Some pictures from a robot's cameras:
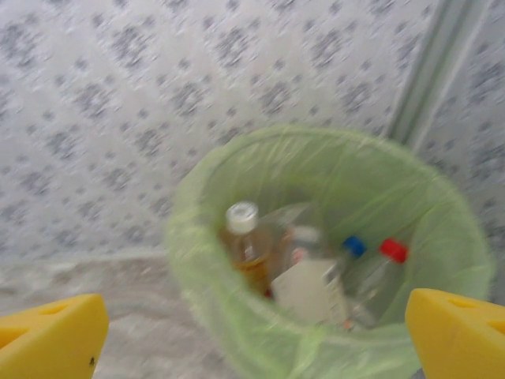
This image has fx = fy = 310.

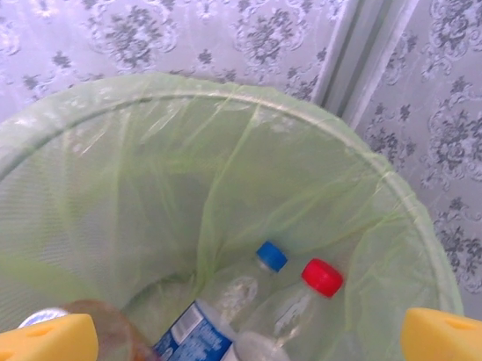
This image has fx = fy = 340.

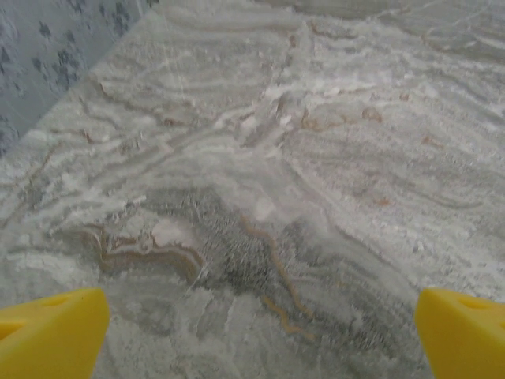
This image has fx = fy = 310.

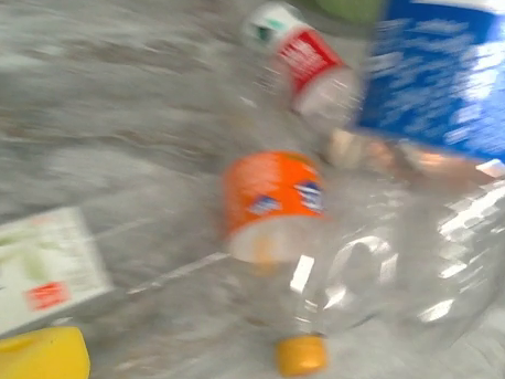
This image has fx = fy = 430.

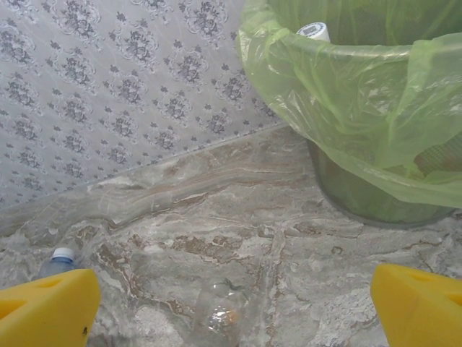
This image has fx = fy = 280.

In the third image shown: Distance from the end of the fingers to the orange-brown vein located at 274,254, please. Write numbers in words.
Seven centimetres.
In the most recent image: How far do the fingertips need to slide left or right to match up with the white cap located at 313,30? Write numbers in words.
Right eight centimetres.
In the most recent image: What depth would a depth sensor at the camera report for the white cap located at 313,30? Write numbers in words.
Twenty-six centimetres.
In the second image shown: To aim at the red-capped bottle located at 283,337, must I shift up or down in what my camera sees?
Down.
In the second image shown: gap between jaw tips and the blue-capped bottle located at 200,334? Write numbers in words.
Twenty-five centimetres.
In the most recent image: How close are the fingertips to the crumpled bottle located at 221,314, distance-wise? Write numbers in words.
Thirty-three centimetres.
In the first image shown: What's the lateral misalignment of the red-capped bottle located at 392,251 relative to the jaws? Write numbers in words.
Right sixteen centimetres.
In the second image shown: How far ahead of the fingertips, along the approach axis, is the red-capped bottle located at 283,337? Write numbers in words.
Fifteen centimetres.
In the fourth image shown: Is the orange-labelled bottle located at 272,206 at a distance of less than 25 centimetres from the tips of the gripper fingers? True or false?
True.
